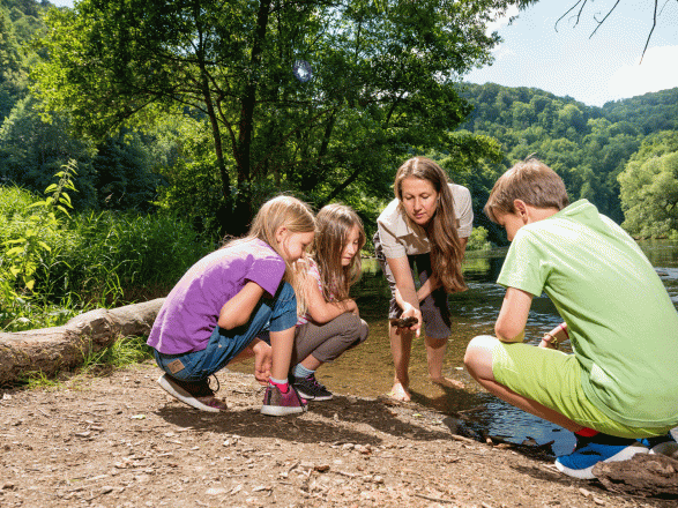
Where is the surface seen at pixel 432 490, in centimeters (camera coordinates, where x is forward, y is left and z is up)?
(166, -31, -78)

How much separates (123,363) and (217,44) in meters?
9.01

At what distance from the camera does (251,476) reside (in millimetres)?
1723

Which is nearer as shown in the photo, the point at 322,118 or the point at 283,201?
the point at 283,201

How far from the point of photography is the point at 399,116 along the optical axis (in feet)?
48.0

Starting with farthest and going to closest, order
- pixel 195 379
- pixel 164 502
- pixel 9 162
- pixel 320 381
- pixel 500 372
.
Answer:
1. pixel 9 162
2. pixel 320 381
3. pixel 195 379
4. pixel 500 372
5. pixel 164 502

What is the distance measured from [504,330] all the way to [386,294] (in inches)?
329

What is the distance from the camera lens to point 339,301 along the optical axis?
3.08 metres

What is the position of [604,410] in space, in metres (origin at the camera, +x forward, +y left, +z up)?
(1.75, -0.94, -0.55)

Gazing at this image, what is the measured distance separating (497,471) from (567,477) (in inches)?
10.9

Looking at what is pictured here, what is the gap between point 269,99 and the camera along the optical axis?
10613 mm

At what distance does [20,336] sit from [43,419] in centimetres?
79

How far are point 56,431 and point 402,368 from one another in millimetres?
1949

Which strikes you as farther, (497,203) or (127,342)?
(127,342)

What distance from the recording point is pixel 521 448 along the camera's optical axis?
7.70 feet

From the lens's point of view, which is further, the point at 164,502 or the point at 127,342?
the point at 127,342

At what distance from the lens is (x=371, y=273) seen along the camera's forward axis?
60.3ft

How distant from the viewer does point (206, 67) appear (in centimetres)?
1182

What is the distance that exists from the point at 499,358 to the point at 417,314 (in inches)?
37.0

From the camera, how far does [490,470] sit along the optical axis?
1.91 metres

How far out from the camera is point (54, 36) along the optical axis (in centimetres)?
1157

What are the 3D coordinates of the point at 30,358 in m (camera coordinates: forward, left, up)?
(2.85, 1.65, -0.56)

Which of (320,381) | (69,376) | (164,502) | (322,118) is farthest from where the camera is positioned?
(322,118)
